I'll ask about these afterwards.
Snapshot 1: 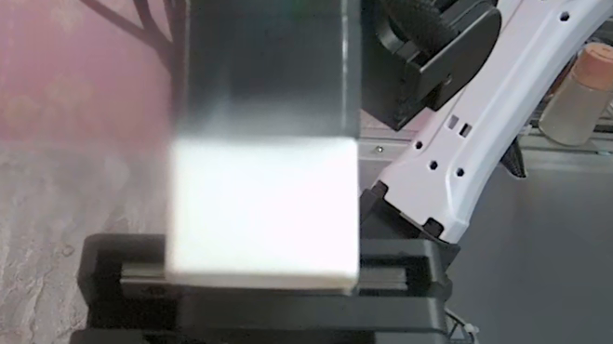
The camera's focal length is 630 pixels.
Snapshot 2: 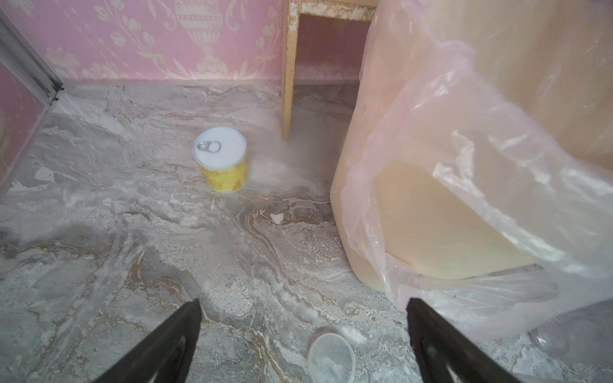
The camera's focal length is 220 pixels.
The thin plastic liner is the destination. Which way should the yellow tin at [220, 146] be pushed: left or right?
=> right
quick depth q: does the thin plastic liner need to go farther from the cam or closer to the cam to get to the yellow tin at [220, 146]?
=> farther
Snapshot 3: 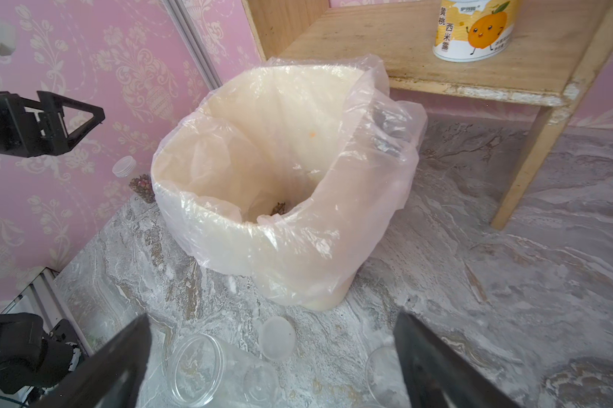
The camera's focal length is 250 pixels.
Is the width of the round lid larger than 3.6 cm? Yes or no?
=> yes
